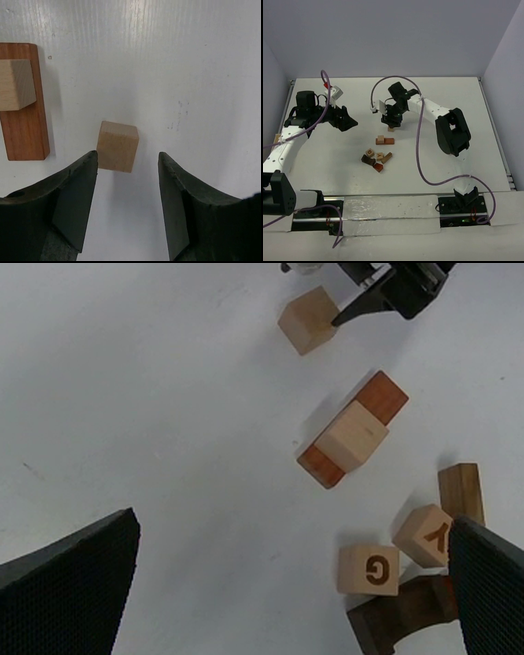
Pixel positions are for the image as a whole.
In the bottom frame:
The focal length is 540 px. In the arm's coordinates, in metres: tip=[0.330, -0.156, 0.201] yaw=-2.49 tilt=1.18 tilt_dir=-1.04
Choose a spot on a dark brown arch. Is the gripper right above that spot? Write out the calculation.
Dark brown arch: pixel (402, 617)
Spot straight below the gripper: (215, 570)
Offset right in the image ≈ 0.120 m
Offset up in the image ≈ -0.027 m
Image right, in the arm's axes = (cos(yaw), sin(yaw)) = (cos(-2.49), sin(-2.49)) = (-0.795, -0.606)
Image up, in the arm's axes = (-sin(yaw), cos(yaw)) = (0.606, -0.795)
Move = offset right · image right + offset up · image up = 0.120 · (-0.795, -0.606) + (-0.027) · (0.606, -0.795) = (-0.112, -0.051) m
New position = tip + move = (0.330, -0.156) + (-0.112, -0.051) = (0.218, -0.207) m
Length of the move = √((-0.112)² + (-0.051)²) = 0.123 m
Lined up (within 0.02 m)? 0.123 ≥ 0.02, so no
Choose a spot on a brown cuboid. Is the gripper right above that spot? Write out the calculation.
Brown cuboid: pixel (461, 492)
Spot straight below the gripper: (215, 570)
Offset right in the image ≈ 0.160 m
Offset up in the image ≈ 0.054 m
Image right, in the arm's axes = (cos(yaw), sin(yaw)) = (cos(-2.49), sin(-2.49)) = (-0.795, -0.606)
Image up, in the arm's axes = (-sin(yaw), cos(yaw)) = (0.606, -0.795)
Move = offset right · image right + offset up · image up = 0.160 · (-0.795, -0.606) + 0.054 · (0.606, -0.795) = (-0.094, -0.140) m
New position = tip + move = (0.330, -0.156) + (-0.094, -0.140) = (0.236, -0.296) m
Length of the move = √((-0.094)² + (-0.140)²) = 0.169 m
Lined up (within 0.02 m)? 0.169 ≥ 0.02, so no
